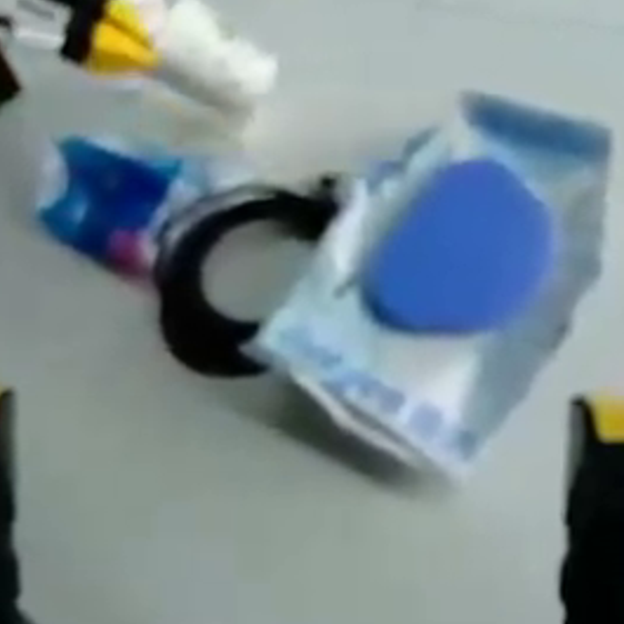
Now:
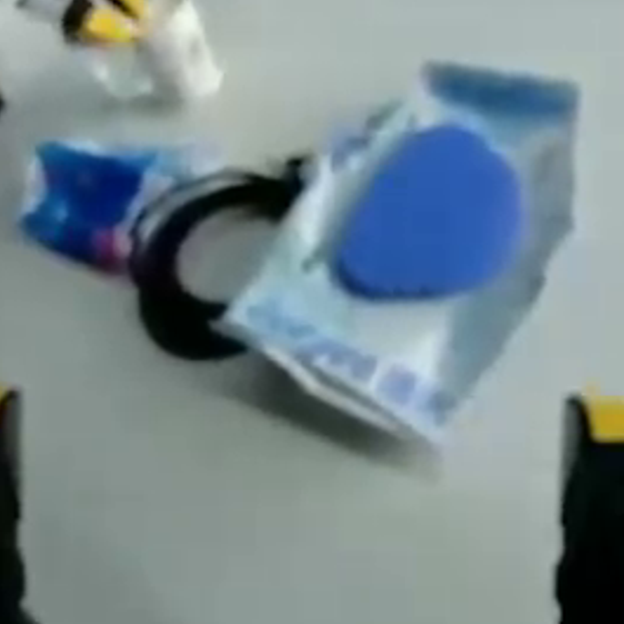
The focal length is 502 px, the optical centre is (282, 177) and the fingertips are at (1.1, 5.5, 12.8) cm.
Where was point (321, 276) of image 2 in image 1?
[352, 305]
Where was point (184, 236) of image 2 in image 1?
[210, 247]
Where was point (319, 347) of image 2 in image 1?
[349, 378]
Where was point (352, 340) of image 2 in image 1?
[381, 372]
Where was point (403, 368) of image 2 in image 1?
[431, 404]
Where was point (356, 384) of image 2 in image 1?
[385, 419]
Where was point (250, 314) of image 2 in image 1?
[281, 339]
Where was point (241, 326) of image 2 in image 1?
[272, 351]
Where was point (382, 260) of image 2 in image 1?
[413, 292]
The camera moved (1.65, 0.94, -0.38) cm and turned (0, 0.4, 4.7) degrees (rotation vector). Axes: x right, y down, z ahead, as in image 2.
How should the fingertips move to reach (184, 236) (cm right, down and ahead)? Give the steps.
Same point in image 1: (210, 247)
Lens distortion: small
Without the rotation = (210, 247) rotated by (0, -0.4, -4.7) degrees = (212, 253)
Shift in x = 212 − 184 = 28 px
Pixels from centre = 212 − 282 = -70 px
Depth = (focal length × move right − pixels from centre × move ahead) / shift = (502 × 1.65 − (-70) × (-0.38)) / 28 = (828.3 − 26.6) / 28 = 801.7 / 28 = 28.6 cm
Right of the camera = (x − centre x) × depth / focal length = (184 − 282) × 28.6 / 502 = -5.6 cm
Down from the camera = (y − centre y) × depth / focal length = (236 − 177) × 28.6 / 502 = 3.4 cm
From the fingertips = (right, down, depth) − fingertips = (-5.6, 3.4, 28.6) − (1.1, 5.5, 12.8) = (-6.7, -2.1, 15.8) cm
If I closed now, would that point be between the fingertips? no
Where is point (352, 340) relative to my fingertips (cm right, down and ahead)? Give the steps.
Same point in image 1: (381, 372)
Lens distortion: too large to triangulate
Estimated depth ≈ 19.0 cm
Right of the camera ≈ 2.7 cm
Down from the camera ≈ 6.4 cm
From the fingertips = (right, down, depth) − fingertips = (2.7, 6.4, 19.0) − (1.1, 5.5, 12.8) = (1.6, 0.9, 6.2) cm
If I closed now, would that point be between the fingertips? no
